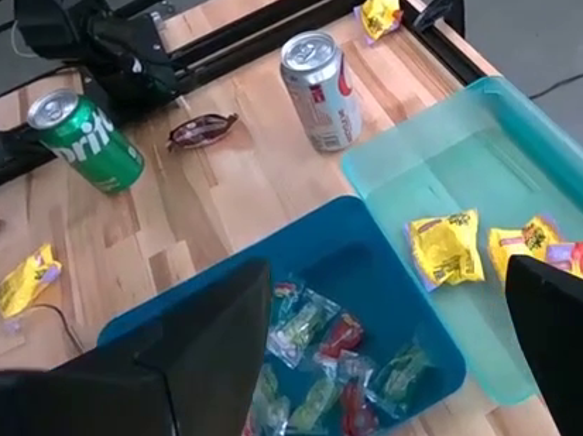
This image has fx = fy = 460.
forward reach from the jaw tips to the silver can (m) = 0.345
left or right from the gripper to the yellow candy packet near [442, 237] = right
fingertip distance (the teal bin near [479, 154]) (m) = 0.401
sideways offset of the silver can from fingertips (m) = left 0.048
